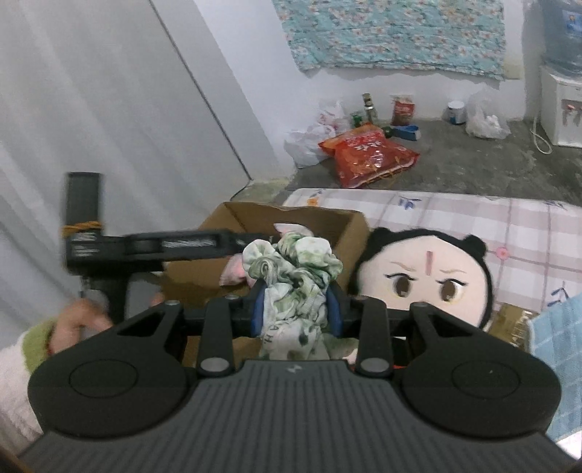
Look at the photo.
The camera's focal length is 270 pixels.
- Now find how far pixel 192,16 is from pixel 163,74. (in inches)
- 13.9 in
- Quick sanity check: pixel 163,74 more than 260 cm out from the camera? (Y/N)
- N
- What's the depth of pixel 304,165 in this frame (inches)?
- 59.5 in
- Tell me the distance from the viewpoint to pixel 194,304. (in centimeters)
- 46.2 cm
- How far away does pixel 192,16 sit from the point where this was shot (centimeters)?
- 94.2 cm
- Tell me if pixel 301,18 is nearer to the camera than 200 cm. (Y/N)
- Y
